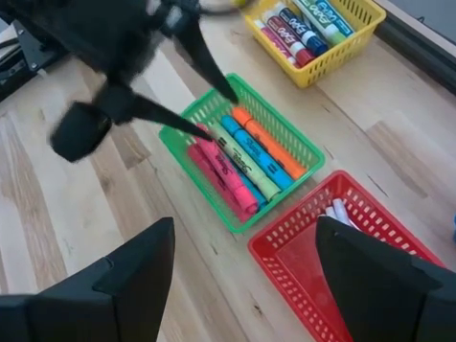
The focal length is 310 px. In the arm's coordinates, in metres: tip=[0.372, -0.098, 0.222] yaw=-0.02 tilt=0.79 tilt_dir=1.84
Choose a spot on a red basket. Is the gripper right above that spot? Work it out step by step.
Red basket: at (299, 251)
Spot straight below the gripper: (291, 275)
Gap right in the image ≈ 0.010 m
Gap up in the image ≈ 0.024 m
Image right, in the arm's axes = (cos(yaw), sin(yaw)) = (cos(-0.02), sin(-0.02)) = (1.000, -0.020)
Image up, in the arm's axes = (-sin(yaw), cos(yaw)) = (0.020, 1.000)
Move = gap right × image right + gap up × image up = 0.010 × (1.000, -0.020) + 0.024 × (0.020, 1.000) = (0.010, 0.024) m
Target = tip + move = (0.372, -0.098) + (0.010, 0.024) = (0.382, -0.074) m
Distance to move = √(0.010² + 0.024²) = 0.026 m
Lined up (within 0.02 m)? 0.026 ≥ 0.02, so no
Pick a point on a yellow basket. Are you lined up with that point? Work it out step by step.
Yellow basket: at (315, 34)
Spot straight below the gripper: (291, 275)
Gap right in the image ≈ 0.056 m
Gap up in the image ≈ 0.273 m
Image right, in the arm's axes = (cos(yaw), sin(yaw)) = (cos(-0.02), sin(-0.02)) = (1.000, -0.020)
Image up, in the arm's axes = (-sin(yaw), cos(yaw)) = (0.020, 1.000)
Move = gap right × image right + gap up × image up = 0.056 × (1.000, -0.020) + 0.273 × (0.020, 1.000) = (0.061, 0.272) m
Target = tip + move = (0.372, -0.098) + (0.061, 0.272) = (0.433, 0.174) m
Distance to move = √(0.061² + 0.272²) = 0.279 m
Lined up (within 0.02 m)? 0.279 ≥ 0.02, so no
